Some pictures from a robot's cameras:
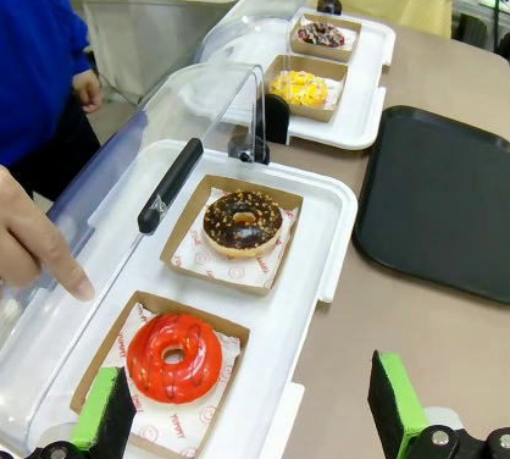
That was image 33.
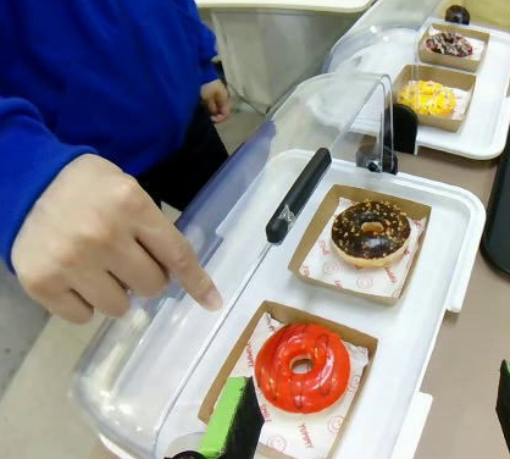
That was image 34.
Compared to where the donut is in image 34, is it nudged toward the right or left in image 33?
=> left
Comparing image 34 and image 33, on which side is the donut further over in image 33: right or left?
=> left
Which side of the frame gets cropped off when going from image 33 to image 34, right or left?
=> right
